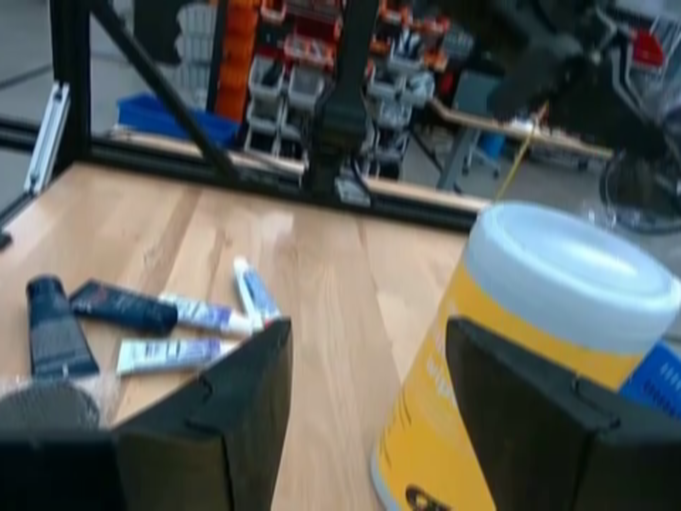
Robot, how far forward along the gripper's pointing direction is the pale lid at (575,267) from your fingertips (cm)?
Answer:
~10.5 cm
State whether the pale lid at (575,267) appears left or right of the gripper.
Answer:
right
